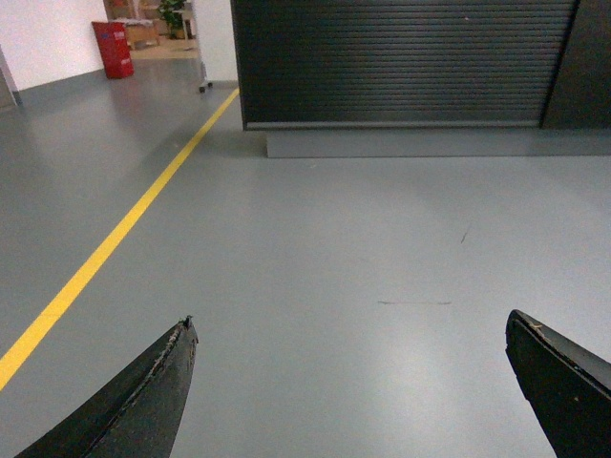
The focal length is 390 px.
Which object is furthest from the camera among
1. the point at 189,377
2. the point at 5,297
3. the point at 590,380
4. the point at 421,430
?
the point at 5,297

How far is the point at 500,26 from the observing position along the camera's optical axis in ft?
4.972

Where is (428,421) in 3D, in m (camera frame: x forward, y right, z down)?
(0.703, 0.209, 0.343)

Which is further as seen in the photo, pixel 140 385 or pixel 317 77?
pixel 317 77

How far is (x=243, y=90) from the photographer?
1611 mm

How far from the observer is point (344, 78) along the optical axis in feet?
5.233

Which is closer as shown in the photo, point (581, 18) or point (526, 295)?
point (526, 295)

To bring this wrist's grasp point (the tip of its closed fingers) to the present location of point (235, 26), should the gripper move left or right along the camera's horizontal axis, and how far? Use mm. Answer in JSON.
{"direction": "left", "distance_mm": 320}

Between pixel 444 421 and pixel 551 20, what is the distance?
1608 millimetres

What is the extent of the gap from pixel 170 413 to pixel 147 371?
1.4 centimetres

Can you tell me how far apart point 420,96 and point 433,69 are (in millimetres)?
118

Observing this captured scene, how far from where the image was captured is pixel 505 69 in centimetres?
159.2

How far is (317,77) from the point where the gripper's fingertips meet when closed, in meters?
1.640

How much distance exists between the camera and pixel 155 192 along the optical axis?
4.985ft

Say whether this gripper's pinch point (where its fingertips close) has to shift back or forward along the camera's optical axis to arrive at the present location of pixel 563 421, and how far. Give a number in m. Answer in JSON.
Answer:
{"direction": "back", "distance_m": 0.021}

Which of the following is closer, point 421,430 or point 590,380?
point 590,380

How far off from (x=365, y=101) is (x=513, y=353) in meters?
1.670

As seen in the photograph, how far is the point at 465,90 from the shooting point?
162.8 cm

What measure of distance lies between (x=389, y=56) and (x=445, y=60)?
235 mm

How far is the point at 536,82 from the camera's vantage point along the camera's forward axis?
5.313 ft

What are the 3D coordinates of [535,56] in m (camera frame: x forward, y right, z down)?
(1.570, 0.908, -0.743)

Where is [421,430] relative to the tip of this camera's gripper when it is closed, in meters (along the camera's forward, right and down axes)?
(0.588, 0.184, 0.330)

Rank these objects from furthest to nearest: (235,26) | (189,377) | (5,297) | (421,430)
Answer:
(235,26), (5,297), (421,430), (189,377)

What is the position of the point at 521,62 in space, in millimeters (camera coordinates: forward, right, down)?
(1581, 858, -724)

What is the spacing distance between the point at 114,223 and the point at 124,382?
1392mm

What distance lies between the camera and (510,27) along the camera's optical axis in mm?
1518

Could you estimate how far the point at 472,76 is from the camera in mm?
1603
